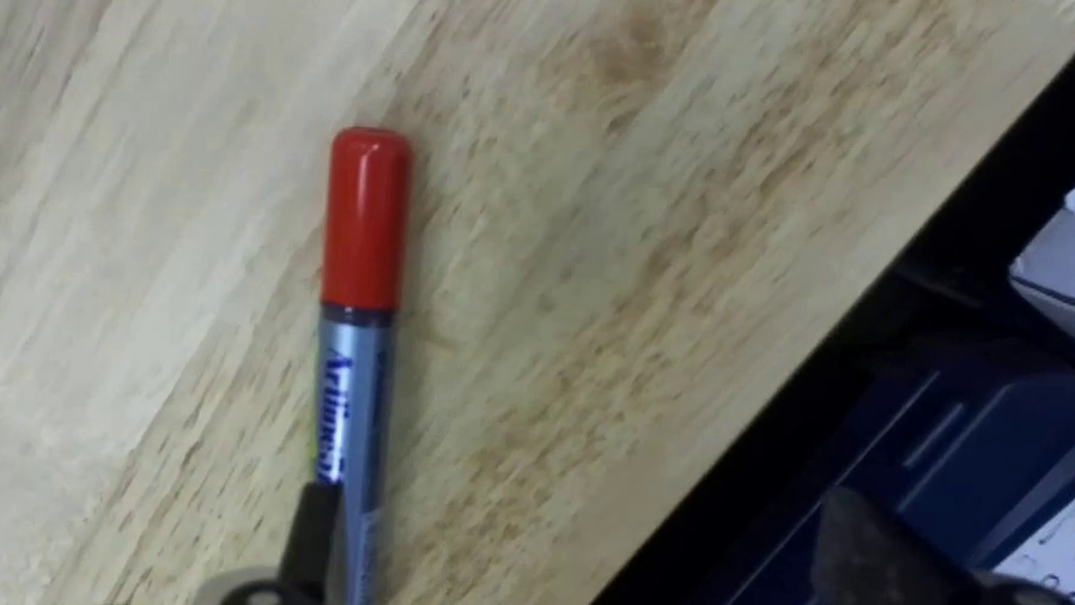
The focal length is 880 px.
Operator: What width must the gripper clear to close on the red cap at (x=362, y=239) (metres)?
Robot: about 0.016 m
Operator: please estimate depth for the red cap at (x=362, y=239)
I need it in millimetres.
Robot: about 182 mm
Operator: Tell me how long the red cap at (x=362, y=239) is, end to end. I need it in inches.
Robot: about 1.4 in
